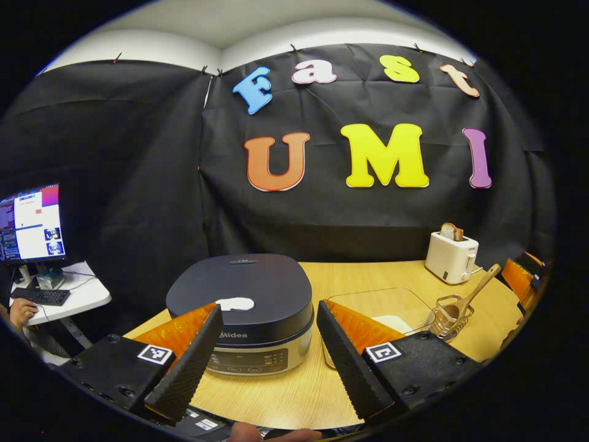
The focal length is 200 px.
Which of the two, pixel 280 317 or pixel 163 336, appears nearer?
pixel 163 336

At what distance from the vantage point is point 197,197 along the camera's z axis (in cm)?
93.3

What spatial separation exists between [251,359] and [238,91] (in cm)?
122.7

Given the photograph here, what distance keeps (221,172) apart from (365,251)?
0.761 m

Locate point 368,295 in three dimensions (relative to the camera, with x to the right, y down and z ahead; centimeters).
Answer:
(21.6, 23.8, 49.2)

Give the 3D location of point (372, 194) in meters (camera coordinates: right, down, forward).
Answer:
(0.294, -0.112, 0.684)

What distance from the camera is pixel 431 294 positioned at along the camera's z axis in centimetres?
43.1

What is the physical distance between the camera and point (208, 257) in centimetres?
99.6

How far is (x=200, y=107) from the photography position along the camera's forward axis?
854 millimetres

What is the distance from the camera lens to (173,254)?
82.8 cm

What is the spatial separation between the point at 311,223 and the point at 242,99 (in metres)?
0.824

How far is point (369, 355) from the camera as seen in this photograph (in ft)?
0.205

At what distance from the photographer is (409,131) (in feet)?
1.868

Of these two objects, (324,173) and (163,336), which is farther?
(324,173)

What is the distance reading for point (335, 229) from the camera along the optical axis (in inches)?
29.33

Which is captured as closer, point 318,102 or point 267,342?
point 267,342

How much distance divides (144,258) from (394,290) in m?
1.022

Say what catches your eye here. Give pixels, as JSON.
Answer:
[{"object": "cooker", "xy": [241, 307]}]
